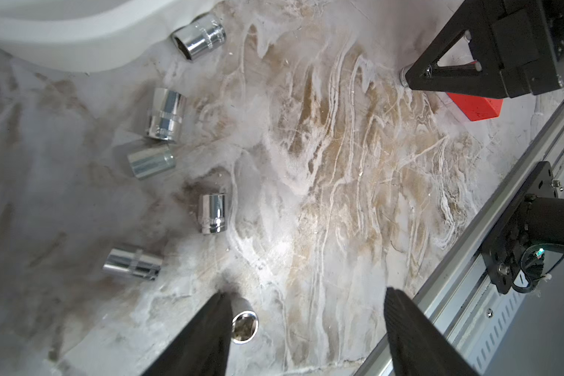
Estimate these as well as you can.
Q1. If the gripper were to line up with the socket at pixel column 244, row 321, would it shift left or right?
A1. Left.

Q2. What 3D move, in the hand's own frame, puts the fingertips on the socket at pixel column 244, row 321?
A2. Left 1.4 in, down 1.8 in and forward 0.9 in.

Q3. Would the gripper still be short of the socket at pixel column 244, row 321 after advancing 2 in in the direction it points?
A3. No.

